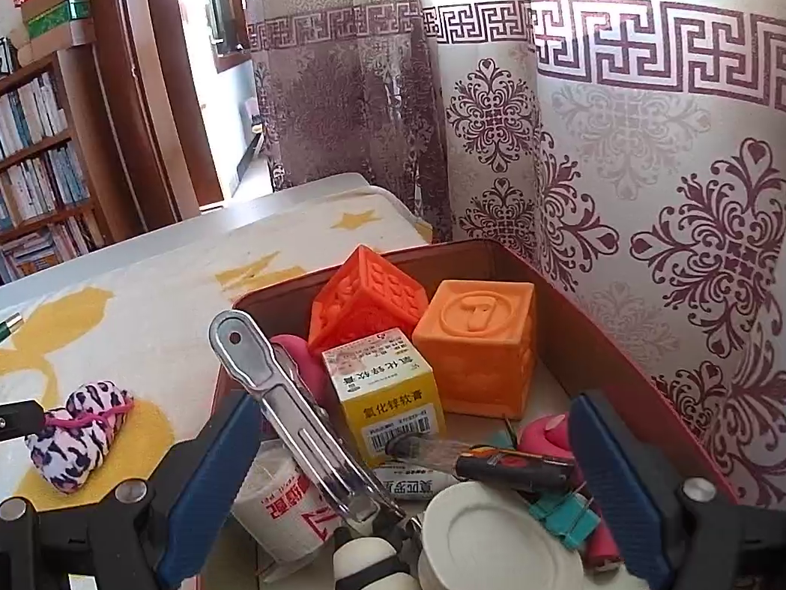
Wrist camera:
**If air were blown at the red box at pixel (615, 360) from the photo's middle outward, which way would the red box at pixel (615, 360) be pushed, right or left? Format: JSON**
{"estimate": "right"}

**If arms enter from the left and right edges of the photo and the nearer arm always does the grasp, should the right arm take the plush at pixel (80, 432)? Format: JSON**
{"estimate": "no"}

